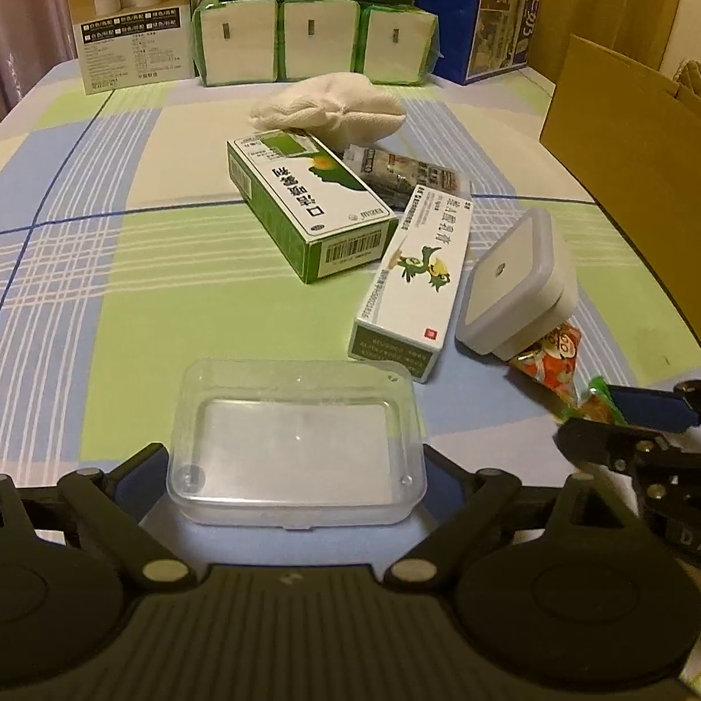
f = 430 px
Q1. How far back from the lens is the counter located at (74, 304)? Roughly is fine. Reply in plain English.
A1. Around 8 inches.

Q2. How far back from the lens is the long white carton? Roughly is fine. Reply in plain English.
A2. Around 7 inches.

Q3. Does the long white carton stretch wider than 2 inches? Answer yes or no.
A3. No.

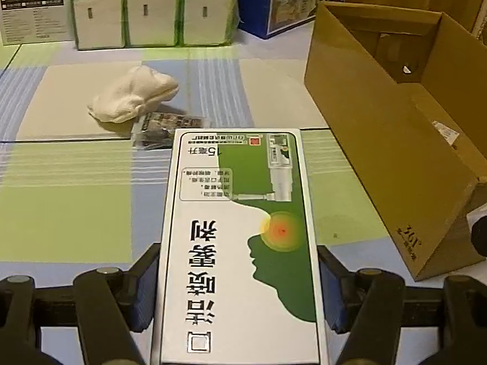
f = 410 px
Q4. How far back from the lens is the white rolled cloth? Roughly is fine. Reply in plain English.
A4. Around 18 inches.

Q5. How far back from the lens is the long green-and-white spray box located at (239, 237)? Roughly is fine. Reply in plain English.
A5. Around 5 inches.

